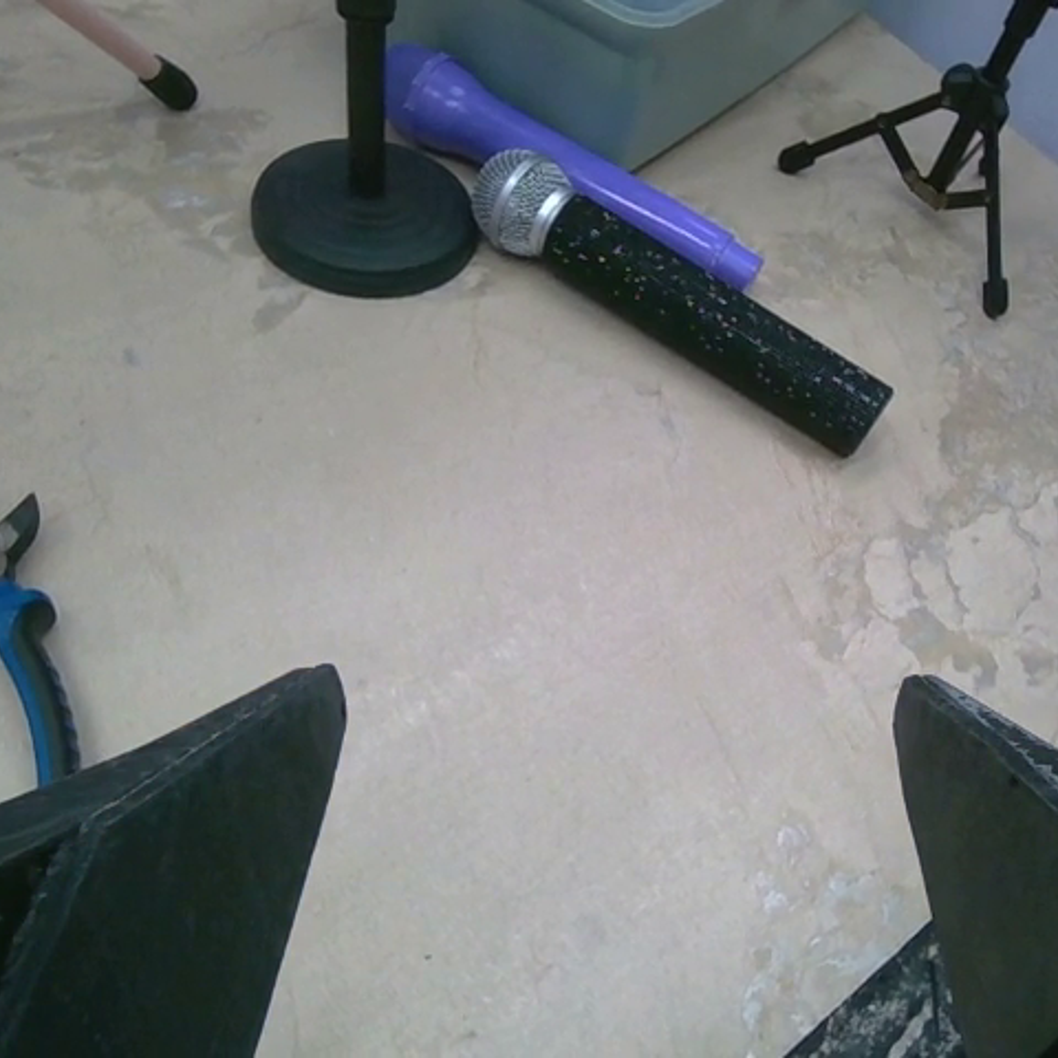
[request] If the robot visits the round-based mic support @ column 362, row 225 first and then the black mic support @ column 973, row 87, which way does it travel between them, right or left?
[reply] right
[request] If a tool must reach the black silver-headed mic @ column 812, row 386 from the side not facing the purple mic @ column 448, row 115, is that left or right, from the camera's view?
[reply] right
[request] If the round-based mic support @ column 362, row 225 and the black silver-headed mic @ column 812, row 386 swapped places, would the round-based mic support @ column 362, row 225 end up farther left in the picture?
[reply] no
